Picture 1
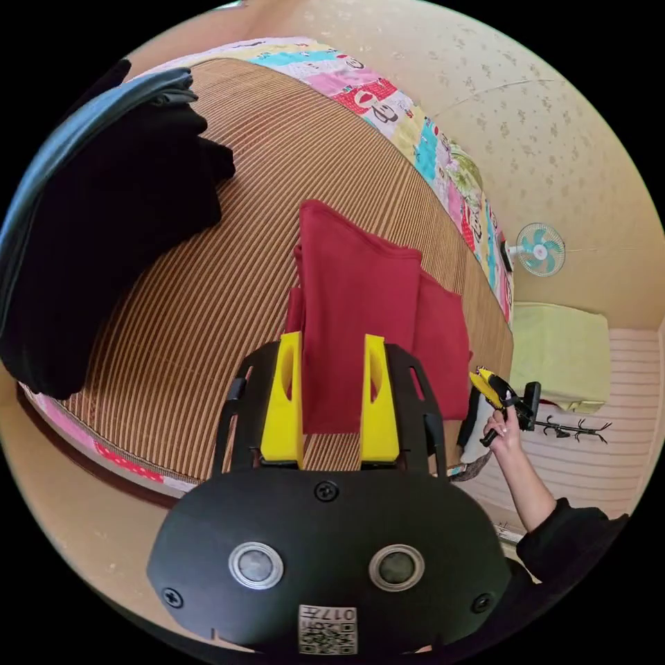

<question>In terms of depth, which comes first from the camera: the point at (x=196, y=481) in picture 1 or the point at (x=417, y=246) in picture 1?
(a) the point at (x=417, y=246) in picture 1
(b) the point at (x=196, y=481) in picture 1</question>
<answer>b</answer>
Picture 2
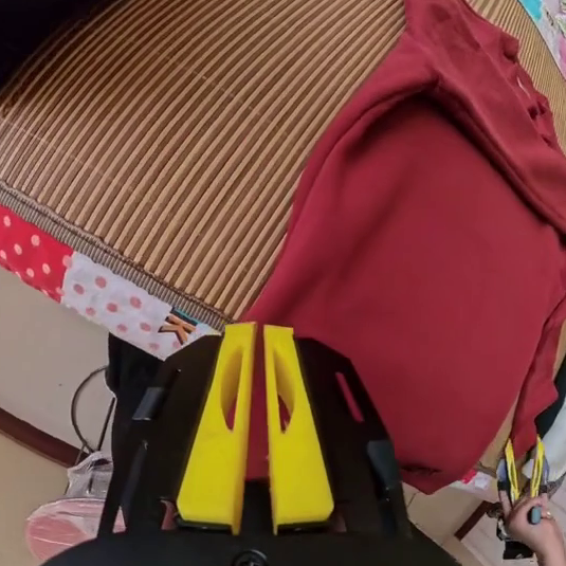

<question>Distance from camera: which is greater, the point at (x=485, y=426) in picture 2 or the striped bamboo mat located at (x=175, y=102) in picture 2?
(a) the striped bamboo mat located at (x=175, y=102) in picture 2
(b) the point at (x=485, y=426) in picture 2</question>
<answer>b</answer>
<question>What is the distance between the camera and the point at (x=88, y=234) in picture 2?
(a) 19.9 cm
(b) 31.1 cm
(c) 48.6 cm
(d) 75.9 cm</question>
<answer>a</answer>
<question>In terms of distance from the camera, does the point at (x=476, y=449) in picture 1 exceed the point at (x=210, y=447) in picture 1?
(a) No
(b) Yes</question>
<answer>b</answer>
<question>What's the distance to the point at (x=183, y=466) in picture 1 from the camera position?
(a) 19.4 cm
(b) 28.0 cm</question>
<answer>a</answer>
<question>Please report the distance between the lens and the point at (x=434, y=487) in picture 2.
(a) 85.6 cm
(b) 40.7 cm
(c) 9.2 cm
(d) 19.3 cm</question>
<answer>b</answer>
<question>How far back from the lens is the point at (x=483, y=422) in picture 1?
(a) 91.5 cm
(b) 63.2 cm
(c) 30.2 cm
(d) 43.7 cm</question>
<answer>b</answer>
